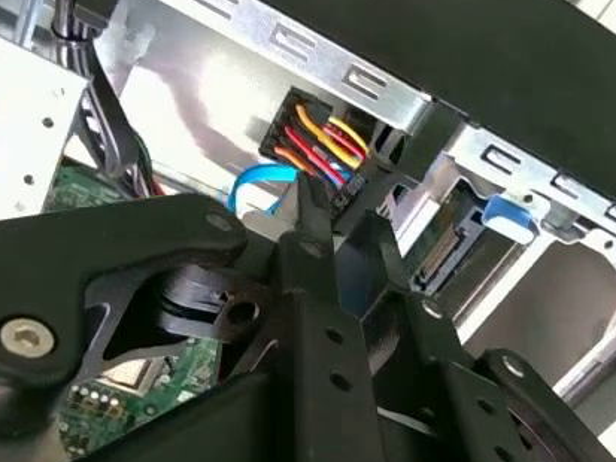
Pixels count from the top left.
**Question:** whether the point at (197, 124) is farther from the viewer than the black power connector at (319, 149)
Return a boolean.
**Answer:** true

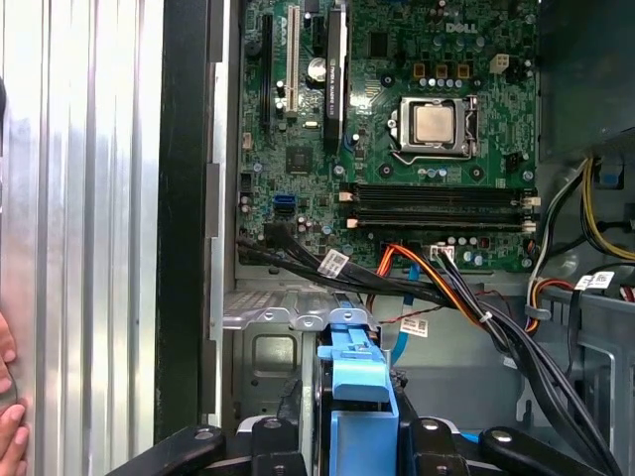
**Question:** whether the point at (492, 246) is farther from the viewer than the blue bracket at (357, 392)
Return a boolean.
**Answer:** true

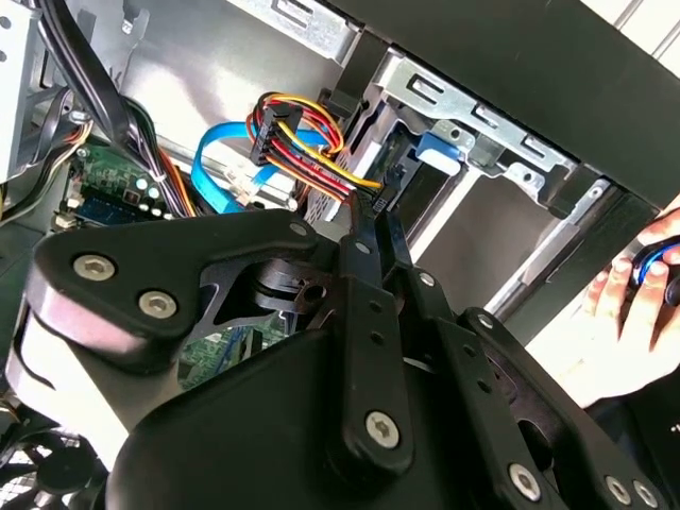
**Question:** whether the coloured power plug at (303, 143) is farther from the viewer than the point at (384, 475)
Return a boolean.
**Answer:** true

